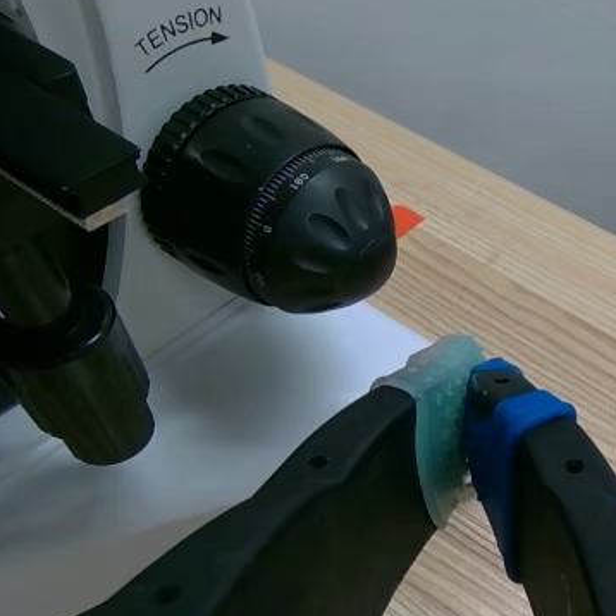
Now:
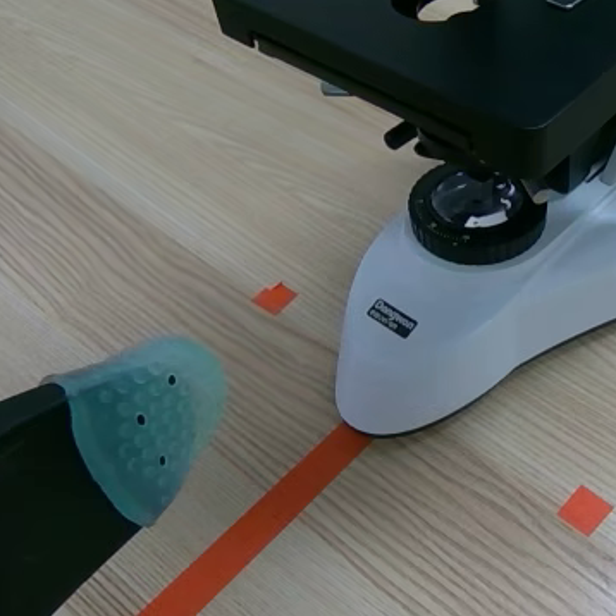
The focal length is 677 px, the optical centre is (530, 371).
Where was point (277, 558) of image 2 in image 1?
out of view
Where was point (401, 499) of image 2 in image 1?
out of view
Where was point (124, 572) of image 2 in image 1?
out of view
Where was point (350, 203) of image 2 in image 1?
out of view
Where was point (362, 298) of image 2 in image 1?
out of view
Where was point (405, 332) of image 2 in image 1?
out of view
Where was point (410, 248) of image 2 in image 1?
out of view
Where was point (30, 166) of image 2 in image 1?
out of view
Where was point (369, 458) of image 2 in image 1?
out of view
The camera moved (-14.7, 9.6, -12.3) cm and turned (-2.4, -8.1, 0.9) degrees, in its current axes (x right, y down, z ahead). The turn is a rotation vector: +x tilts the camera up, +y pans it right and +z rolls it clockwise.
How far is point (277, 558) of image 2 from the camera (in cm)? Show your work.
Same point in image 1: out of view, so can't triangulate
Depth ≈ 29.9 cm
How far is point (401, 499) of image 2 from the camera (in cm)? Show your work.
Same point in image 1: out of view, so can't triangulate
Depth ≈ 31.8 cm
